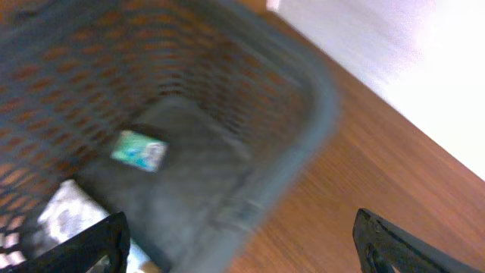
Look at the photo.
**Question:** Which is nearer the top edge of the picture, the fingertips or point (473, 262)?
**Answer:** the fingertips

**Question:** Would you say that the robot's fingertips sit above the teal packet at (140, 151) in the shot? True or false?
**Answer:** false

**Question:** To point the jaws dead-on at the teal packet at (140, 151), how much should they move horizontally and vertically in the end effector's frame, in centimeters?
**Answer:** left: 18.4; down: 14.4

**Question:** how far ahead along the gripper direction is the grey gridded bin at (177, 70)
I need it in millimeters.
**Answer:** 348

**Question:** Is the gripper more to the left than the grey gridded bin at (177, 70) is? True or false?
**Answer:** false

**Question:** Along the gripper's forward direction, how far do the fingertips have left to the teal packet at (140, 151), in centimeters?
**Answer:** 31.2

